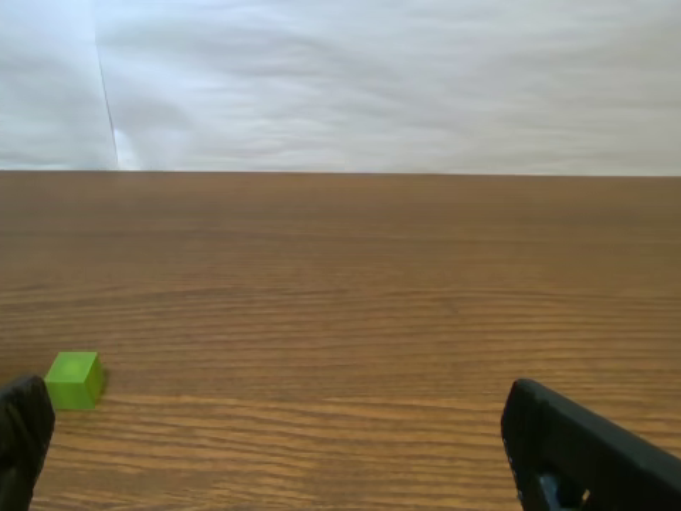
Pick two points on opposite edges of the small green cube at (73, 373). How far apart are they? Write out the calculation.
Actual size: about 3.5 cm
Opposite edges: (73, 352), (73, 408)
Size in the image = 408 - 352 = 56 px
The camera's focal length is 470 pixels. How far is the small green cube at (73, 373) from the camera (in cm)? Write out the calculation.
Depth = focal length * actual size / size in the image = 470 * 3.5 / 56 = 29.4 cm
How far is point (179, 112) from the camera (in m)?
0.59
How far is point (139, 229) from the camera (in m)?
0.51
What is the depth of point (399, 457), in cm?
27.3
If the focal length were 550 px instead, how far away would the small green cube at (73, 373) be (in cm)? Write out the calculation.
Depth = focal length * actual size / size in the image = 550 * 3.5 / 56 = 34.4 cm
